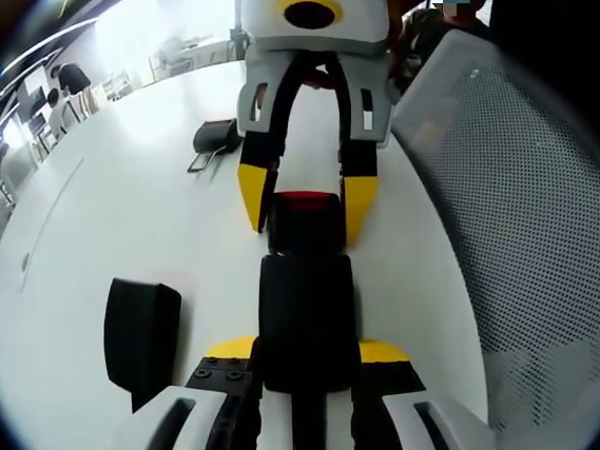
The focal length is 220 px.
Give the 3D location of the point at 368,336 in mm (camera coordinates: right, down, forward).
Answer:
(42, 68, 120)

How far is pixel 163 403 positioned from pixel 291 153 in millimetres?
222

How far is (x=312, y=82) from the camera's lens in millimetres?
150

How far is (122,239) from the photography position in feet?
0.524

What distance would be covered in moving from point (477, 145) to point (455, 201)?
0.064 meters

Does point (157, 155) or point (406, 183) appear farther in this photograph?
point (157, 155)

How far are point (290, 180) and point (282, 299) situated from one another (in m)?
0.118

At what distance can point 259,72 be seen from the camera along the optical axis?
0.122 meters

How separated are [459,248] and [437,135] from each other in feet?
0.424

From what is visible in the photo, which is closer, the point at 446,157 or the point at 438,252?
the point at 438,252

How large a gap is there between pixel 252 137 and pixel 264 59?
5.7cm

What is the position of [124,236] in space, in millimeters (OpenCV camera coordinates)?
(-164, 9, 162)

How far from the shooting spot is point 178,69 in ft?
5.397

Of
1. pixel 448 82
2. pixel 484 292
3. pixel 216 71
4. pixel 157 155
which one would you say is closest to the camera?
pixel 484 292

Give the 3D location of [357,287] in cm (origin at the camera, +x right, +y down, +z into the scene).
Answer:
(3.8, 4.1, 13.9)

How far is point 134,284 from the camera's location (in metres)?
0.107

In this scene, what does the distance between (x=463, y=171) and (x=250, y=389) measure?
0.244 m

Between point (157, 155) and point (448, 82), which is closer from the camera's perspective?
point (448, 82)

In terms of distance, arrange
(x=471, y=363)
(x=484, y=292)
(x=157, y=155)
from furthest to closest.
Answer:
(x=157, y=155)
(x=484, y=292)
(x=471, y=363)

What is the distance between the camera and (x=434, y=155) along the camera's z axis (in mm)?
213

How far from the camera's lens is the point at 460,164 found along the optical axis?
7.08 inches

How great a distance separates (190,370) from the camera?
0.341ft

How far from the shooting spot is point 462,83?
15.7 cm
